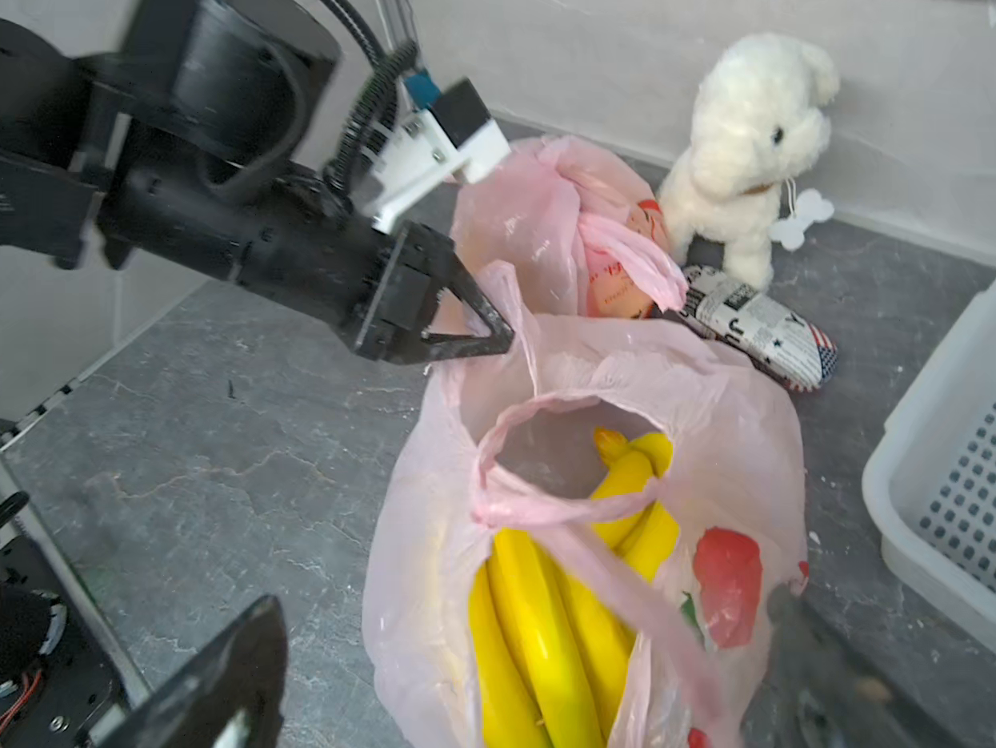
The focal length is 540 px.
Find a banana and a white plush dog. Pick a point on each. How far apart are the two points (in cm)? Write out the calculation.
Banana: pixel (498, 721), depth ≈ 22.2 cm
White plush dog: pixel (760, 137), depth ≈ 41.8 cm
Gap in the image plane ≈ 34.2 cm
Depth gap = 41.8 − 22.2 = 19.6 cm
Distance = √(gap in the image plane² + depth gap²) = √(34.2² + 19.6²) = 39.4 cm
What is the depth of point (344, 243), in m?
0.261
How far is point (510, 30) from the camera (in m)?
0.756
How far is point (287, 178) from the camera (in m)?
0.249
